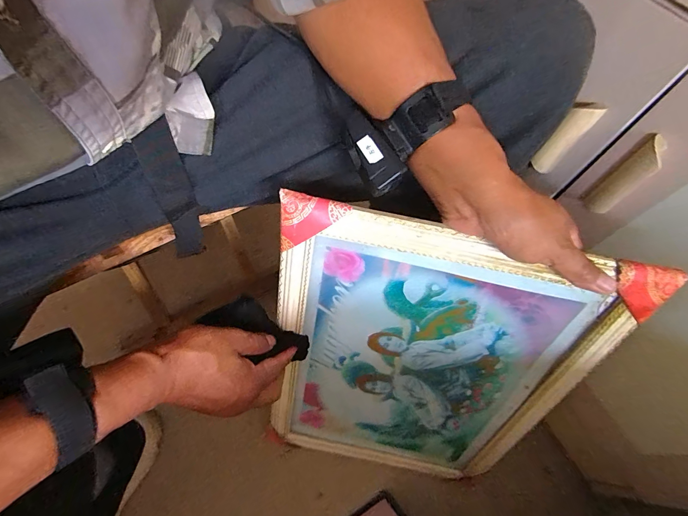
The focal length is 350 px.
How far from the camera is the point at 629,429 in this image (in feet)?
1.581

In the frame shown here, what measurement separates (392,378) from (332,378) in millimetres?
83

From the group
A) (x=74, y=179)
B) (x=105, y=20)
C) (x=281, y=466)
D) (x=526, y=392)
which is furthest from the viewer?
(x=281, y=466)

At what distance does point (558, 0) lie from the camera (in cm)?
30.5

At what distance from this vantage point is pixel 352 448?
0.598m

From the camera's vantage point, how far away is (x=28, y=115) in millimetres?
166

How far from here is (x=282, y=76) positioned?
33.3 centimetres

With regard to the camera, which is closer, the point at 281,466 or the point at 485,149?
the point at 485,149

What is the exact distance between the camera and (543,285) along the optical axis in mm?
334

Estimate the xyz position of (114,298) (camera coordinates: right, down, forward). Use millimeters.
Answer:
(-481, 85, 711)

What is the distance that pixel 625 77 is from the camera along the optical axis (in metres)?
0.338

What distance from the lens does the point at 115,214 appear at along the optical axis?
11.88 inches

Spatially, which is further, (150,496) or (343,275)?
(150,496)

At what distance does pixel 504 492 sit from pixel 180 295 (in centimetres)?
67.8

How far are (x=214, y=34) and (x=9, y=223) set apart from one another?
0.786 feet

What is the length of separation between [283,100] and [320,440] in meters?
0.528

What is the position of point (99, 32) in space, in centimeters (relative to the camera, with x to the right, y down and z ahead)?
(-12.2, -11.3, 16.5)

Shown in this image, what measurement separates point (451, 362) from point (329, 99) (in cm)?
33.6

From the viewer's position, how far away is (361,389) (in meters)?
0.504

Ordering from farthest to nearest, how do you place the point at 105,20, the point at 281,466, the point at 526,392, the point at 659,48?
the point at 281,466
the point at 526,392
the point at 659,48
the point at 105,20

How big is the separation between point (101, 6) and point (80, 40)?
20 millimetres

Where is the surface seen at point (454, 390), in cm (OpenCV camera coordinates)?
(14.7, 17.6, 47.7)

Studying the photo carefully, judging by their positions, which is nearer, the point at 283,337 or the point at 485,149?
the point at 485,149
